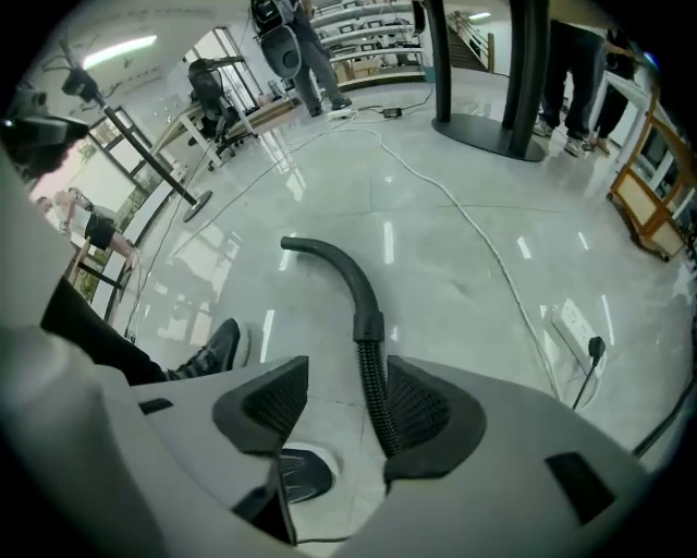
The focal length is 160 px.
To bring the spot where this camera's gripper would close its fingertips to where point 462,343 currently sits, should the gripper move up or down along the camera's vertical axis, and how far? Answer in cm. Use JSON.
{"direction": "down", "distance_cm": 5.9}

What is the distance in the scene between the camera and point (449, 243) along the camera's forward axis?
30.8cm

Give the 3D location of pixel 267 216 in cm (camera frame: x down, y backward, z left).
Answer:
(-20.6, -52.8, 27.0)

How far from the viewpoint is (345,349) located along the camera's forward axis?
0.273 m

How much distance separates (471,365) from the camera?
20.6 centimetres

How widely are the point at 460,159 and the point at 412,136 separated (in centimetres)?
26.6

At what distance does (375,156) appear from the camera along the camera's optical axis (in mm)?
534

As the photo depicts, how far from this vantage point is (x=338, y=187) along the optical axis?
490mm

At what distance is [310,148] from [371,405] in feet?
3.379

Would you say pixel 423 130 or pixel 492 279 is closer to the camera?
pixel 492 279

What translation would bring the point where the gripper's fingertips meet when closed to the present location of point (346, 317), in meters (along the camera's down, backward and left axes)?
(0.025, -0.192, -0.011)

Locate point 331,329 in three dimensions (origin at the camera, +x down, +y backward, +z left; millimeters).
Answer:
(100, -296, 24)

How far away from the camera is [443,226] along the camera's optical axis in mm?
330

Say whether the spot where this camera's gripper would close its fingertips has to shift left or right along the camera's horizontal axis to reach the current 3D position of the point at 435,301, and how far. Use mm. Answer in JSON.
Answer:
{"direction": "right", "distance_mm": 166}

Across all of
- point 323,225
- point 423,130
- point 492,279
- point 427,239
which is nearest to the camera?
point 492,279

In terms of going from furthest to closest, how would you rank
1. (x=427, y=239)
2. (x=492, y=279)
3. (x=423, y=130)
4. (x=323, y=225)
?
1. (x=423, y=130)
2. (x=323, y=225)
3. (x=427, y=239)
4. (x=492, y=279)

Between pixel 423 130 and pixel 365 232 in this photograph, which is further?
pixel 423 130

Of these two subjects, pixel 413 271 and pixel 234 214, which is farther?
pixel 234 214

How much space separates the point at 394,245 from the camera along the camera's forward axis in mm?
340

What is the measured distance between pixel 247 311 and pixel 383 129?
0.972m

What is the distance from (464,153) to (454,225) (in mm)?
390

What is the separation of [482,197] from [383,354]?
1.492ft

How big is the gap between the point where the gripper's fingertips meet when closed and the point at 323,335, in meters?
0.199

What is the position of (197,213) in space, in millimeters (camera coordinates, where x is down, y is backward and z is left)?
(-425, -865, 1003)

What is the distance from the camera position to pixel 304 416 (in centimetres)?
23.4

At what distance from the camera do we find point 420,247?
0.322 meters

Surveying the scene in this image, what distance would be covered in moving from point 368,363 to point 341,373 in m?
0.063
